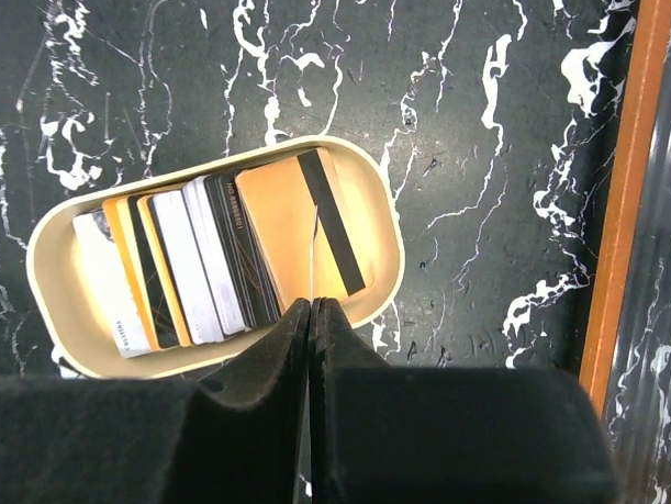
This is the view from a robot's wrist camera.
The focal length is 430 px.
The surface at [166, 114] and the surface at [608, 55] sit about 0.26 m from each other.
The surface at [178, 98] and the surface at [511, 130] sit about 0.19 m from each other.
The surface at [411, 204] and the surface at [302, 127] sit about 0.08 m from each other.
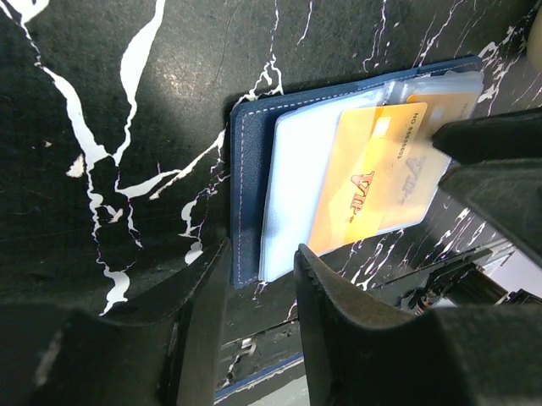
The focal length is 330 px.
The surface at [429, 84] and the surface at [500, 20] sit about 0.07 m from each other.
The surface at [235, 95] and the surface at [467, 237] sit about 0.41 m from each other.
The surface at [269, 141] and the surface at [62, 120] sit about 0.07 m from each other.
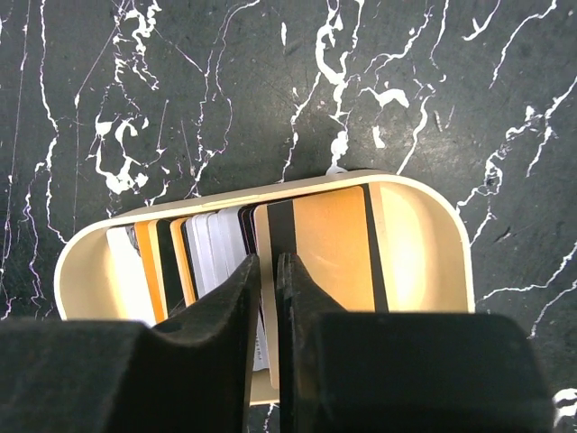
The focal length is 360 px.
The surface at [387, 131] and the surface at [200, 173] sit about 0.10 m from each other.
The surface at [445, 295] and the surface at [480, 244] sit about 0.04 m from each other.
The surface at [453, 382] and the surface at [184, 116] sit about 0.18 m from each other.
